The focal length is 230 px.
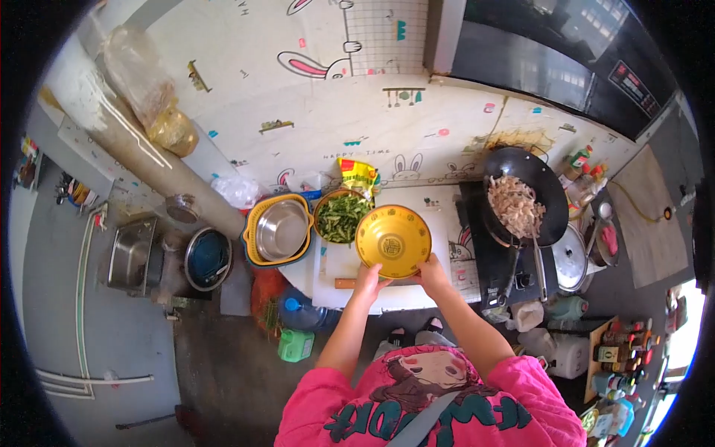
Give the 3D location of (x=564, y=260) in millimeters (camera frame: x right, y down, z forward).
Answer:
(794, 95, 631)

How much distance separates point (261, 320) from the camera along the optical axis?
3.996ft

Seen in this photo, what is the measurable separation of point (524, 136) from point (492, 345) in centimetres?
61.1

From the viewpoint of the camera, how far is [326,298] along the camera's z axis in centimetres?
67.9

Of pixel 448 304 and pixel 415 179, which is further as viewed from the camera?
pixel 415 179

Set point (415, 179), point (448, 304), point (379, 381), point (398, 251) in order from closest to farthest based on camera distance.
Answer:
point (379, 381) → point (448, 304) → point (398, 251) → point (415, 179)

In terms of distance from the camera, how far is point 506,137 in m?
0.548

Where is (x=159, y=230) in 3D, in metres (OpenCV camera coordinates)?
(-1.133, -0.034, 0.924)

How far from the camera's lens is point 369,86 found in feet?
1.373

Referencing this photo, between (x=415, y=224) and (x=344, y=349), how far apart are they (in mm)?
351

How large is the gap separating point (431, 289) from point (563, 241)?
710 millimetres

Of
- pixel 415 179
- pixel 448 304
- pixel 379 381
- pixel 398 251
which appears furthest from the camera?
pixel 415 179

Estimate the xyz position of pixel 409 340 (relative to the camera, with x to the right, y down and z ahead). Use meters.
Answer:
(0.262, 0.566, 1.135)

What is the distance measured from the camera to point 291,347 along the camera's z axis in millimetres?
1038

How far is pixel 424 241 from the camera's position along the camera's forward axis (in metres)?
0.557

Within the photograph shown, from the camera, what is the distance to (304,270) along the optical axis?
76.5cm

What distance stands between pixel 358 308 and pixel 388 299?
11.75 inches

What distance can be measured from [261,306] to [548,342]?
5.523 ft

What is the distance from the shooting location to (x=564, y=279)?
0.609 m

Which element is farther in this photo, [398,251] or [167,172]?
[398,251]

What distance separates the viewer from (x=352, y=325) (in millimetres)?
429

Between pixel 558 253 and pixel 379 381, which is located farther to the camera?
pixel 558 253

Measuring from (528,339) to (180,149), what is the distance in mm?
1725
